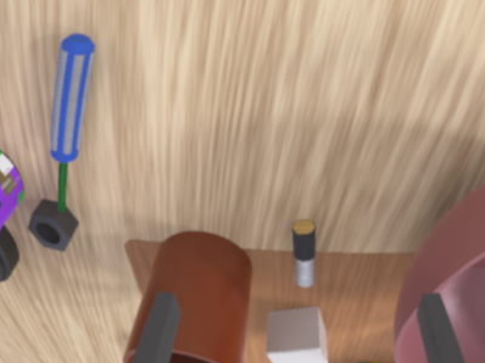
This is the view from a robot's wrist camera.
vertical aim offset for the mug, gripper frame = Down by 2.3 inches
the nut at (57, 221) left or right of hand = Left
the battery along-axis distance ahead of gripper = 3.3 inches
TCP move to the cube at (296, 341) (L/R, U/D, F/B) = Left by 0.1 inches, down by 5.3 inches, forward by 2.7 inches
gripper-closest of the screwdriver at (70, 104) and point (456, 274) = Point (456, 274)
the mug L/R of the jaws = Left
remaining stroke from the jaw tips to the mug = 1.6 inches
gripper advance to level with the nut at (57, 221) = 3.2 inches
